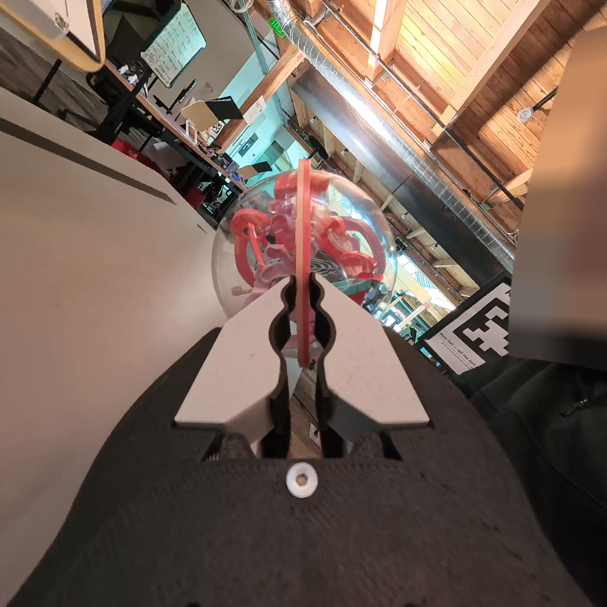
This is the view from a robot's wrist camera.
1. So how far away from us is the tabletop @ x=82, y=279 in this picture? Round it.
0.28 m
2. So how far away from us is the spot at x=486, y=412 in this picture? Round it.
0.29 m
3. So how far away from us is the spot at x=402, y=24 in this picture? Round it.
3.10 m
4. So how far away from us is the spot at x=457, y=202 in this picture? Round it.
3.58 m
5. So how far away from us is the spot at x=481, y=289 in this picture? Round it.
0.76 m
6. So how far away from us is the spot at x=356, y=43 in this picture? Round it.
3.70 m
